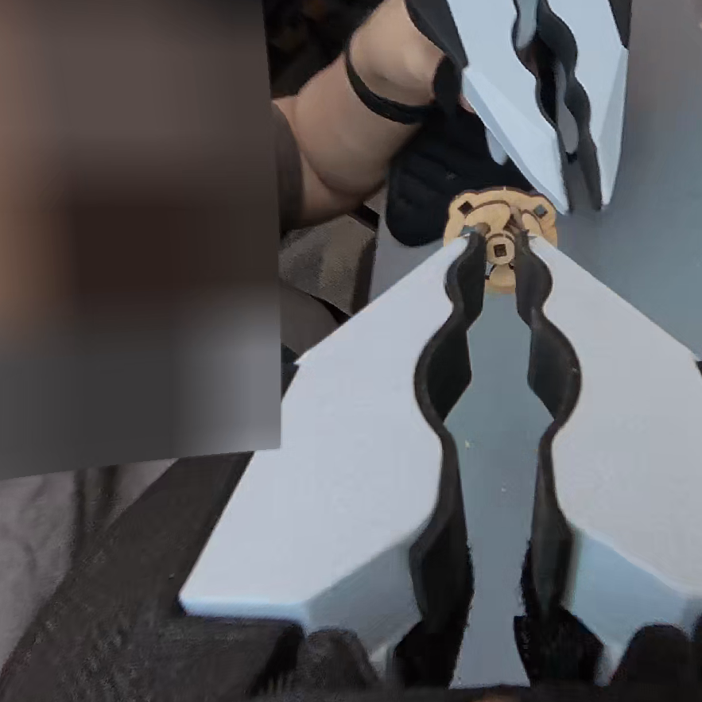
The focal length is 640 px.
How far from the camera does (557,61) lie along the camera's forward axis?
0.26 meters

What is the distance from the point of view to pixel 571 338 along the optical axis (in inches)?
3.72

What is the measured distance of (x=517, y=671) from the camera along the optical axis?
25.2 centimetres

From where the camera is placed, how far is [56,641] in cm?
7.2

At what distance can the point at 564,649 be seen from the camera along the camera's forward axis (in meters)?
0.23

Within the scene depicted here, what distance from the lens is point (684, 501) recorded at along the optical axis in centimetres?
6.8

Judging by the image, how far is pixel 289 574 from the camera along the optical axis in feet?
0.24

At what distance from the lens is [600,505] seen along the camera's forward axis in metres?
0.07
